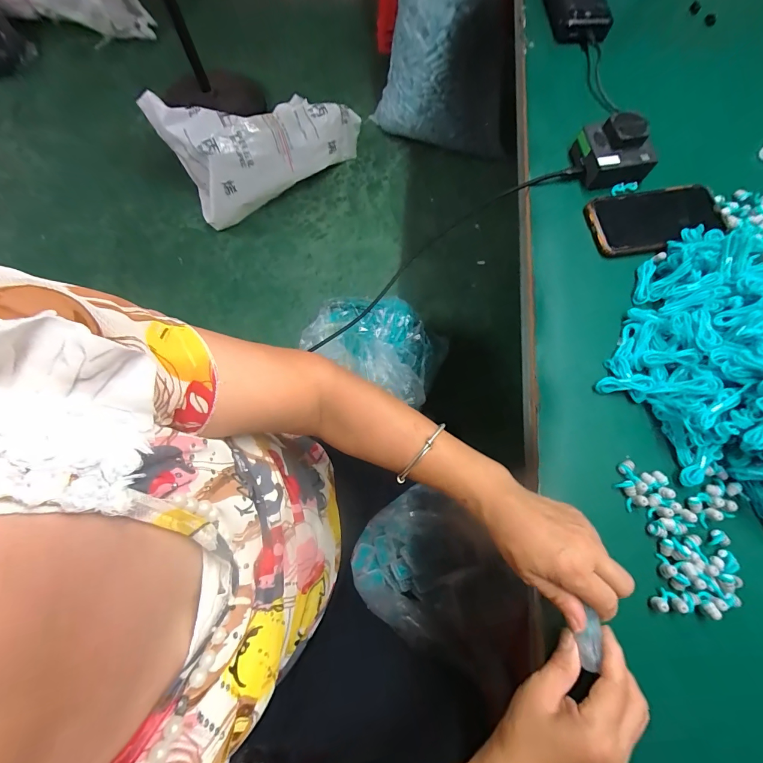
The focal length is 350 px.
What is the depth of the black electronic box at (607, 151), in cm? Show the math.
Edges: (570, 161), (651, 141)
Physical size across the line of sight ≈ 10.3 cm
Apparent size = sqrt((651 - 570)^2 + (161 - 141)^2) = 83 px
Depth = focal length * physical size / apparent size = 350 * 10.3 / 83 = 43.4 cm
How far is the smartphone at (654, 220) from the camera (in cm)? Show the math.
Edges: (590, 230), (718, 211)
Physical size across the line of sight ≈ 15.8 cm
Apparent size = sqrt((718 - 590)^2 + (230 - 211)^2) = 129 px
Depth = focal length * physical size / apparent size = 350 * 15.8 / 129 = 42.9 cm
